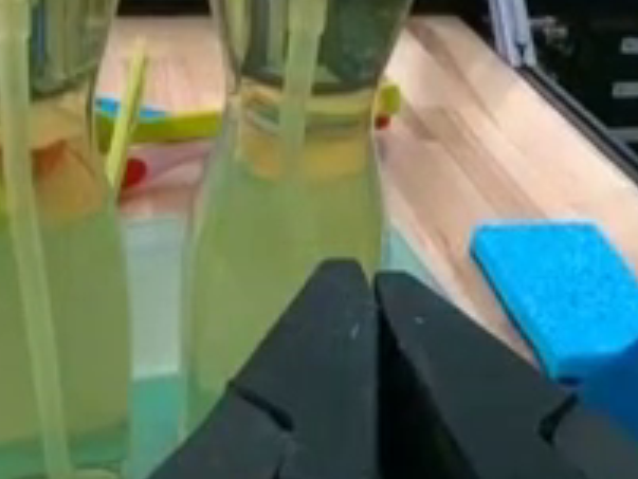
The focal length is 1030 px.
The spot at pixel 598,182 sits 22.6 inches from the camera.
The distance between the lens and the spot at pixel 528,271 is 18.6 inches.
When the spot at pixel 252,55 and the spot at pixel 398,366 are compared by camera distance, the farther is the spot at pixel 252,55.
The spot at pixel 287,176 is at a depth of 11.5 inches.
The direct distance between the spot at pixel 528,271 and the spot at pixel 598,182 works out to 5.0 inches.
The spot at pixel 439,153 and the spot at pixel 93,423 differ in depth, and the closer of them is the spot at pixel 93,423.
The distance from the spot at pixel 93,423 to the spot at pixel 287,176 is 3.5 inches.
